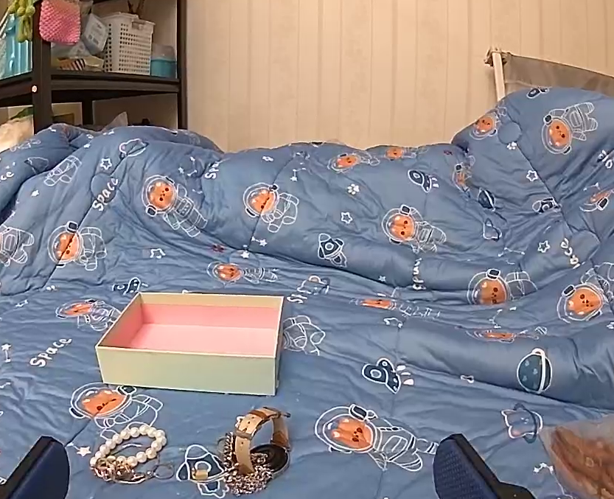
range to the surface at (54, 451): 87 mm
depth at the surface at (149, 82): 1432 mm
the surface at (264, 83) behind the surface at (569, 382) (depth): 1171 mm
shallower of the surface at (14, 93) and the surface at (313, 396): the surface at (313, 396)
distance between the surface at (313, 396) and the surface at (377, 264): 355 mm
